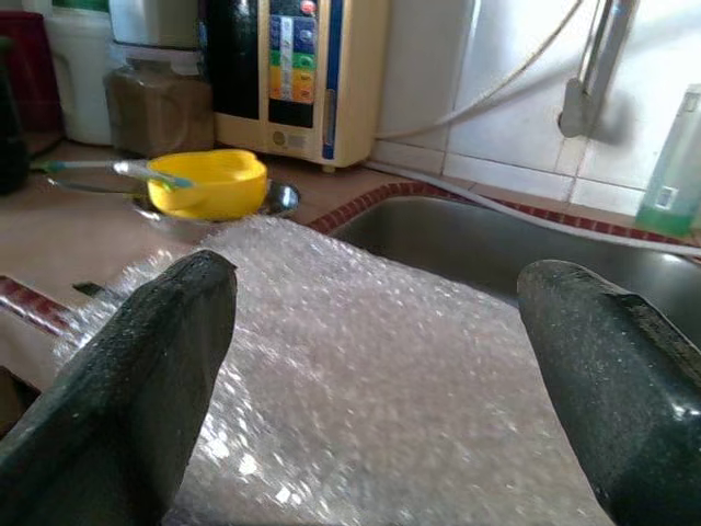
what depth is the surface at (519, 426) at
It's about 19.1 cm away.
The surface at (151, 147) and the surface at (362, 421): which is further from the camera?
The surface at (151, 147) is deeper.
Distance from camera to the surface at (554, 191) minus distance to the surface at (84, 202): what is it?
by 17.5 cm
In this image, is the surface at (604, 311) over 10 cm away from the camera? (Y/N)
N
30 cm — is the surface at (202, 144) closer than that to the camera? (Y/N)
N
